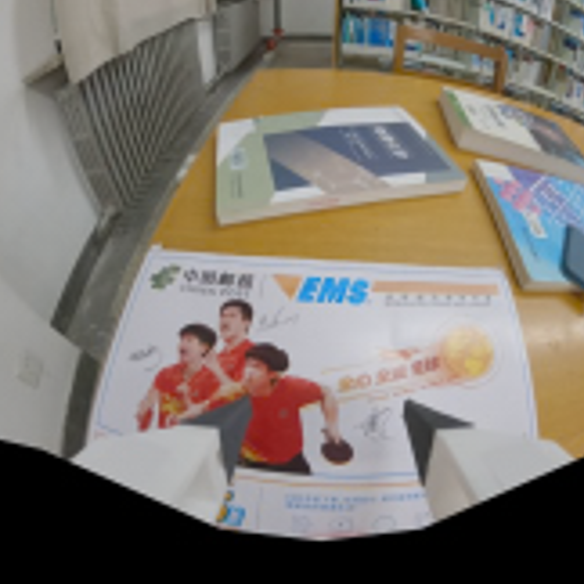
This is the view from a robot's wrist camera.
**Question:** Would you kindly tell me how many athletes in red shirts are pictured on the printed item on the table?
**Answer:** There are three athletes in red shirts pictured.

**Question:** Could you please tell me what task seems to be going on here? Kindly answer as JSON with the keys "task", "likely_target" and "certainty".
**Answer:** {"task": "possibly reaching for or handling a flat item on a table", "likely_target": "white EMS envelope", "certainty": "low"}

**Question:** I'd like to know which is nearer the camera: the point at (210, 66) or the point at (376, 156).
**Answer:** point at (376, 156)

**Question:** Length of the straight line joining the table near (441, 239) and the point at (210, 66) (centimetres)?
**Answer:** 268.7

**Question:** Can you tell if the table near (441, 239) is closer to the camera than the point at (207, 401)?
**Answer:** No.

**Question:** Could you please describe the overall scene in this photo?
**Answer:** The photo shows a wooden table in what looks like a library, with bookshelves and a chair in the background and a radiator along the wall to the left. Several books lie on the table, along with a large white EMS envelope printed with athletes in red shirts. The two jaws of a gripper reach in from the bottom of the view.

